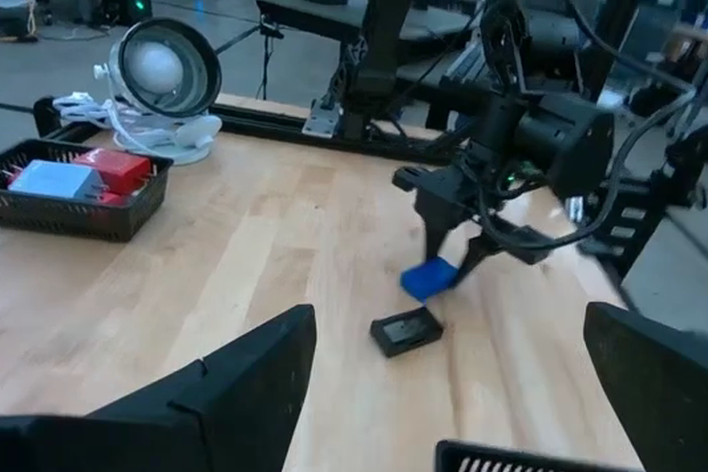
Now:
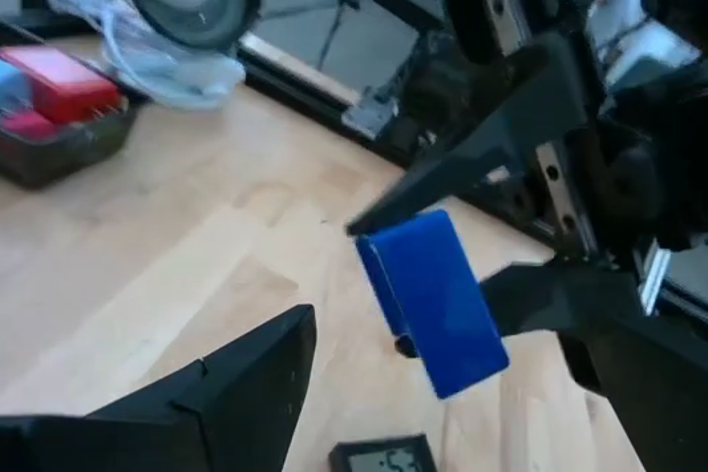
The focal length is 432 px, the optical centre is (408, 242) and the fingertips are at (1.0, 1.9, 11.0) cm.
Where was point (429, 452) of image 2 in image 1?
[432, 316]
